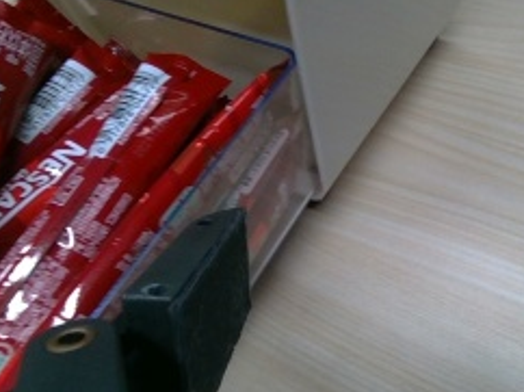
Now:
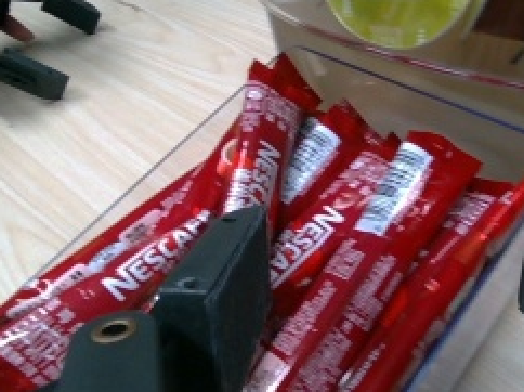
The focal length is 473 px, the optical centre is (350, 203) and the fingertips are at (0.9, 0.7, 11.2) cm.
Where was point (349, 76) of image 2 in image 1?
[120, 13]
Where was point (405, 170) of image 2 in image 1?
[138, 90]
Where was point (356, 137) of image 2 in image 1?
[118, 72]
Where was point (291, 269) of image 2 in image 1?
[19, 207]
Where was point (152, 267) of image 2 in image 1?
out of view
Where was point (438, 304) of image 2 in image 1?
[148, 215]
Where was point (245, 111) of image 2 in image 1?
out of view
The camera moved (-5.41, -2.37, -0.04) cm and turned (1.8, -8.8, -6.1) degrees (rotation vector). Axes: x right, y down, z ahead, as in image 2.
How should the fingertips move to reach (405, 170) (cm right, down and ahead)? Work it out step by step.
Same point in image 1: (138, 90)
Lens distortion: small
Corrected for the turn = (138, 90) rotated by (-1.8, 8.8, 6.1) degrees = (233, 94)
Parallax in x = 233 − 405 = -172 px
Pixels from centre = 233 − 350 = -117 px
Depth = (focal length × move right − pixels from centre × move ahead) ÷ parallax = (473 × (-5.41) − (-117) × (-0.04)) ÷ (-172) = (-2558.93 − 4.68) ÷ (-172) = -2563.61 ÷ (-172) = 14.9 cm
Right of the camera = (x − centre x) × depth ÷ focal length = (405 − 350) × 14.9 ÷ 473 = 1.7 cm
Down from the camera = (y − centre y) × depth ÷ focal length = (170 − 203) × 14.9 ÷ 473 = -1.0 cm
Offset = (right, down, depth) − fingertips = (1.7, -1.0, 14.9) − (0.9, 0.7, 11.2) = (0.8, -1.7, 3.7) cm
Would the fingertips close on that exact spot? no
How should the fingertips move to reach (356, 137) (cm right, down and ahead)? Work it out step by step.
Same point in image 1: (118, 72)
Lens distortion: small
Corrected for the turn = (118, 72) rotated by (-1.8, 8.8, 6.1) degrees = (217, 76)
Parallax in x = 217 − 356 = -139 px
Pixels from centre = 217 − 350 = -133 px
Depth = (focal length × move right − pixels from centre × move ahead) ÷ parallax = (473 × (-5.41) − (-133) × (-0.04)) ÷ (-139) = (-2558.93 − 5.32) ÷ (-139) = -2564.25 ÷ (-139) = 18.4 cm
Right of the camera = (x − centre x) × depth ÷ focal length = (356 − 350) × 18.4 ÷ 473 = 0.2 cm
Down from the camera = (y − centre y) × depth ÷ focal length = (137 − 203) × 18.4 ÷ 473 = -2.6 cm
Offset = (right, down, depth) − fingertips = (0.2, -2.6, 18.4) − (0.9, 0.7, 11.2) = (-0.7, -3.3, 7.2) cm
Would the fingertips close on that exact spot? no
